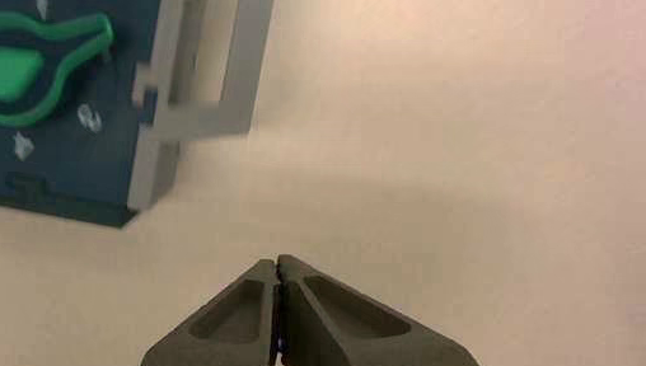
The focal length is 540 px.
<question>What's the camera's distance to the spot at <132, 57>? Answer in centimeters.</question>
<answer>roughly 21.6 cm</answer>
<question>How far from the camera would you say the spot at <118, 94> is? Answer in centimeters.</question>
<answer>roughly 21.7 cm</answer>
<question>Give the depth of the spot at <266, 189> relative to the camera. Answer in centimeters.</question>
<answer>roughly 31.9 cm</answer>
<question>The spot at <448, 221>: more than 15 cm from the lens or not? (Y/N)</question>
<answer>Y</answer>
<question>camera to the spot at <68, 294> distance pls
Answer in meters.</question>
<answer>roughly 0.311 m</answer>
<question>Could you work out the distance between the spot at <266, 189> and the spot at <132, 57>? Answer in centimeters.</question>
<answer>roughly 12.6 cm</answer>
